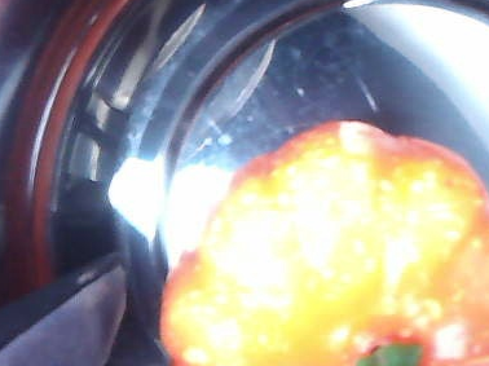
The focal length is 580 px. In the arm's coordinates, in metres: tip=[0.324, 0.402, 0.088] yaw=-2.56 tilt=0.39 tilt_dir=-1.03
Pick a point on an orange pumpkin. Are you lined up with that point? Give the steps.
Orange pumpkin: pixel (347, 289)
Where the gripper would land: (329, 269)
Error right in the picture ~ 0.002 m
Error up in the picture ~ 0.003 m
Picture right, in the arm's axes = (cos(yaw), sin(yaw)) = (cos(-2.56), sin(-2.56)) = (-0.836, -0.549)
Picture up, in the arm's axes = (-sin(yaw), cos(yaw)) = (0.549, -0.836)
Move = error right * picture right + error up * picture up = 0.002 * (-0.836, -0.549) + 0.003 * (0.549, -0.836) = (0.000, -0.004) m
Target = tip + move = (0.324, 0.402) + (0.000, -0.004) = (0.324, 0.398) m
Length of the move = sqrt(0.000**2 + (-0.004)**2) = 0.004 m
Lined up (within 0.02 m)? 0.004 < 0.02, so yes
